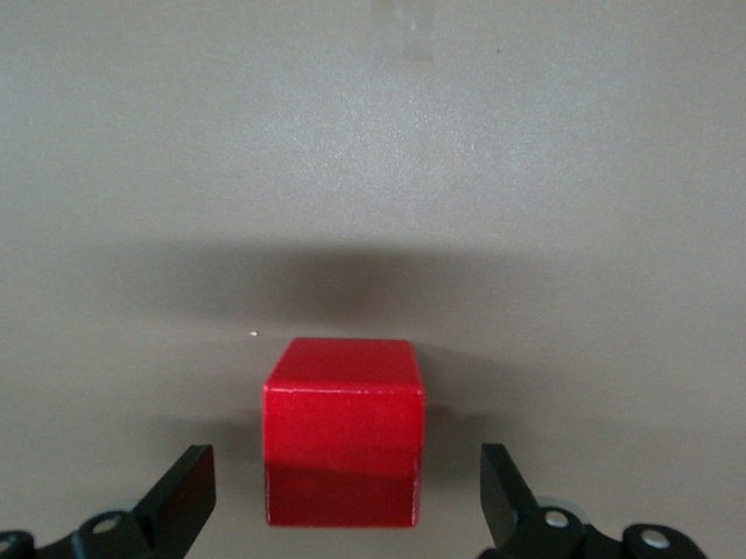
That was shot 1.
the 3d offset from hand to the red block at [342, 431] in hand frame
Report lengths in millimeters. left: 0, up: 20, back: 25
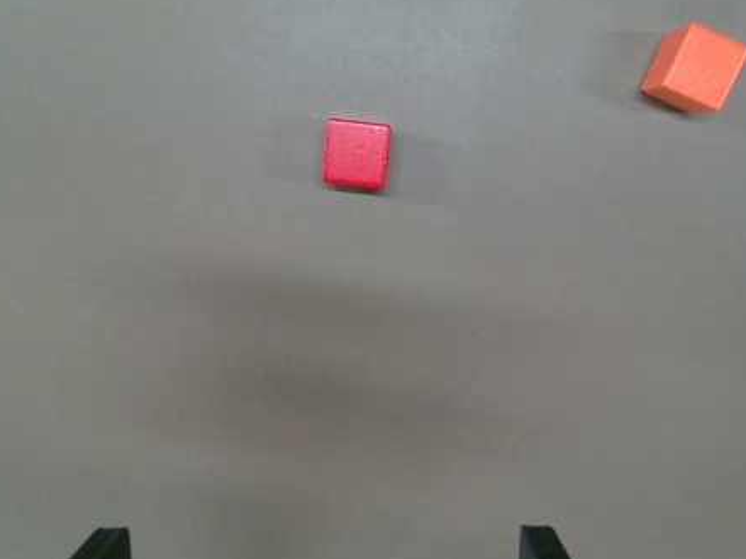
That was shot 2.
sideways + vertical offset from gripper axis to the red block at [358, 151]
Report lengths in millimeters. right: 2, up: 141
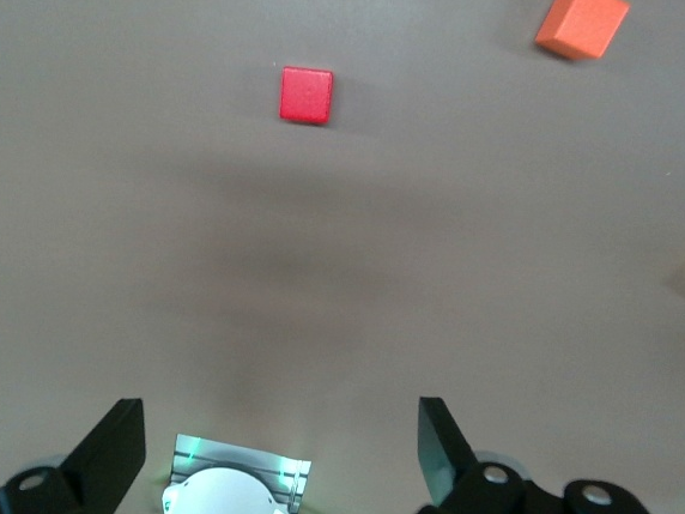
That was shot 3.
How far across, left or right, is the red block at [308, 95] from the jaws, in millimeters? right: 7
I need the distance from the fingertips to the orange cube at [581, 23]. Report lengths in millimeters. 444
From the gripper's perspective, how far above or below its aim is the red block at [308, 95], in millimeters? up: 171
